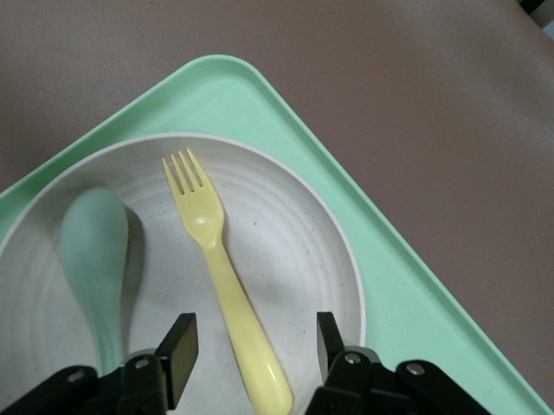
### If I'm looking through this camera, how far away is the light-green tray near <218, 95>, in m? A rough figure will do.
0.22 m

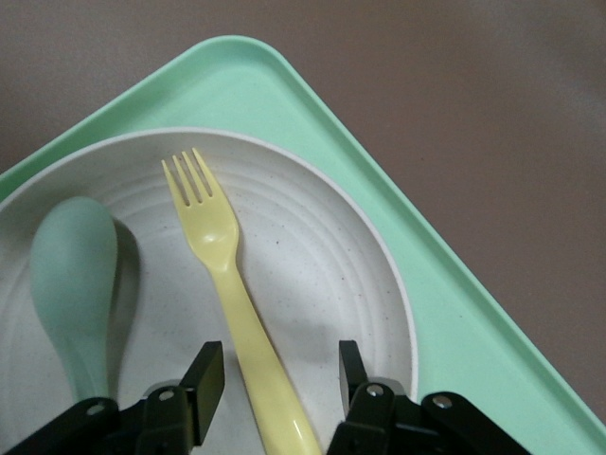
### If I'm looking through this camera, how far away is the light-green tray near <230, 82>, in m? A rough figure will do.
0.20 m

